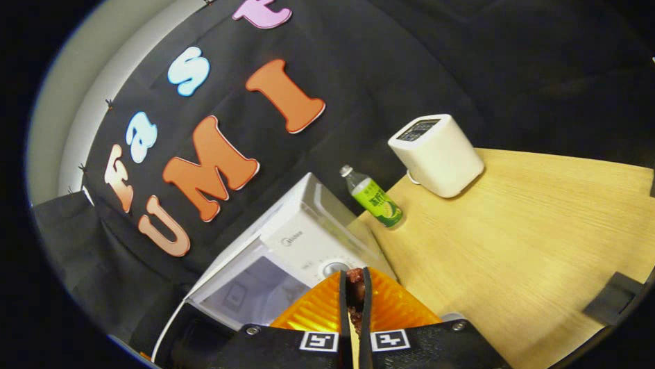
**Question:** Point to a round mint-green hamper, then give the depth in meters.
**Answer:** round mint-green hamper not visible

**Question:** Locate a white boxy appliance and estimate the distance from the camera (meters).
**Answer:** (437, 154), 0.386 meters

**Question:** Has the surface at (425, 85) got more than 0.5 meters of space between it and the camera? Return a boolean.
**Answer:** true

